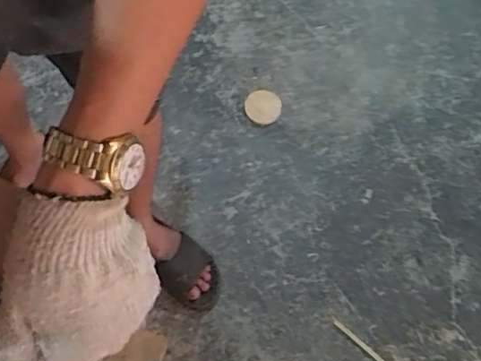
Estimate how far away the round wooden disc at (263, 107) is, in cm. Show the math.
Edges: (243, 107), (282, 107)
Actual size: about 8.9 cm
Size in pixels = 282 - 243 = 39 px
Focal length: about 560 px
Depth = focal length * actual size / size in pixels = 560 * 8.9 / 39 = 127.8 cm
